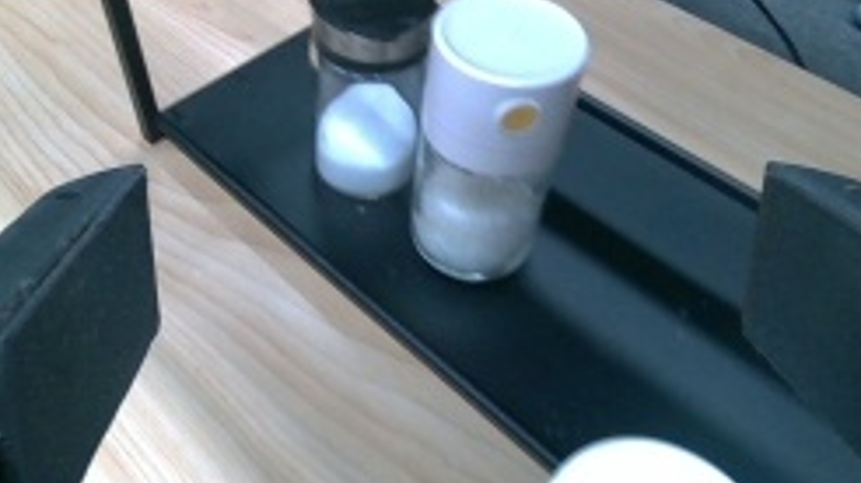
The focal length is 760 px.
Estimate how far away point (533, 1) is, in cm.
30.3
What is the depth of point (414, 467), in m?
0.316
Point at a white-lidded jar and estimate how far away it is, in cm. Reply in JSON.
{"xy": [509, 43], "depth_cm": 28.4}
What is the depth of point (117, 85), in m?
0.474
